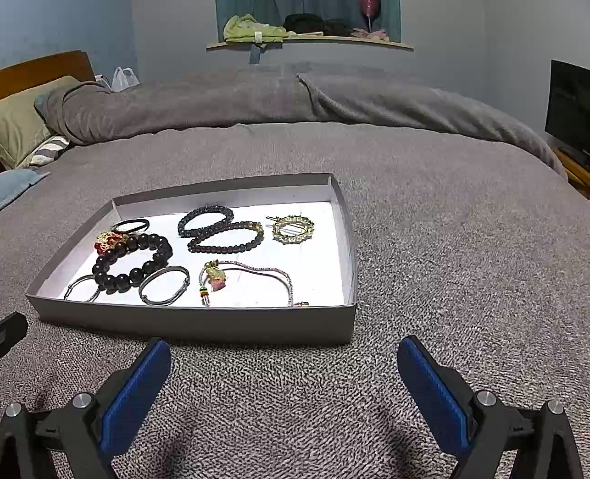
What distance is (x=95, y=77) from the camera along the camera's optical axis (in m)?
1.29

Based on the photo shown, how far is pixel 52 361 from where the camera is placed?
5.87 inches

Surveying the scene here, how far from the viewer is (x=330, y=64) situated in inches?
43.91

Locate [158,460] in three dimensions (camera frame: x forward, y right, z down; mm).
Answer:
(102, -72, 116)

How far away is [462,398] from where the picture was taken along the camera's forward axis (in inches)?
2.51

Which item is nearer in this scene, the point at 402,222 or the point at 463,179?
the point at 402,222

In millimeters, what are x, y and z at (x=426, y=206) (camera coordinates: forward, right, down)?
(314, 159, -43)

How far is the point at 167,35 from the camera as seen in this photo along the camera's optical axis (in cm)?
171.0

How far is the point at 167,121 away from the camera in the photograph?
730mm

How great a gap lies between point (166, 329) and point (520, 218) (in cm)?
41.5

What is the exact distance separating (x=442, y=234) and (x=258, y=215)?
197mm

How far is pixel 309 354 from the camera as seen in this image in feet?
0.53

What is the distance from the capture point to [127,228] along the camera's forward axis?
0.32 m

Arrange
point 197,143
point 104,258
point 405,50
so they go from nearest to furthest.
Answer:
point 104,258 → point 197,143 → point 405,50

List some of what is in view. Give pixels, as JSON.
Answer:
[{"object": "large dark bead bracelet", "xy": [132, 261]}, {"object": "pink cord necklace", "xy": [248, 278]}, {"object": "gold ring-shaped clip", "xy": [294, 227]}]

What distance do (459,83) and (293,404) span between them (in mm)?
2625

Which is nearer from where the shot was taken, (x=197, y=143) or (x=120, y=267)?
(x=120, y=267)

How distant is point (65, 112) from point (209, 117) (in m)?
0.69
